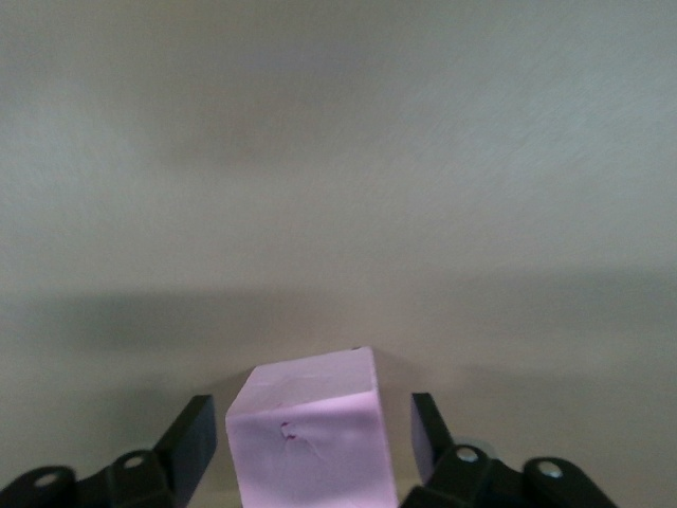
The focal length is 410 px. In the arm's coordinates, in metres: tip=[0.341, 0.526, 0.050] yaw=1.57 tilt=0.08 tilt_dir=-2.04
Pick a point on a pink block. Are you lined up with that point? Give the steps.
Pink block: pixel (312, 435)
Spot straight below the gripper: (313, 404)
Gap right in the picture ≈ -0.001 m
Gap up in the picture ≈ -0.012 m
Picture right, in the arm's axes = (cos(yaw), sin(yaw)) = (cos(1.57), sin(1.57)) = (0.001, 1.000)
Picture up, in the arm's axes = (-sin(yaw), cos(yaw)) = (-1.000, 0.001)
Move = gap right · picture right + gap up · picture up = -0.001 · (0.001, 1.000) + (-0.012) · (-1.000, 0.001) = (0.012, -0.001) m
Goal = tip + move = (0.341, 0.526) + (0.012, -0.001) = (0.353, 0.525) m
Distance to move = √(0.012² + (-0.001)²) = 0.012 m
Lined up (within 0.02 m)? 0.012 < 0.02, so yes
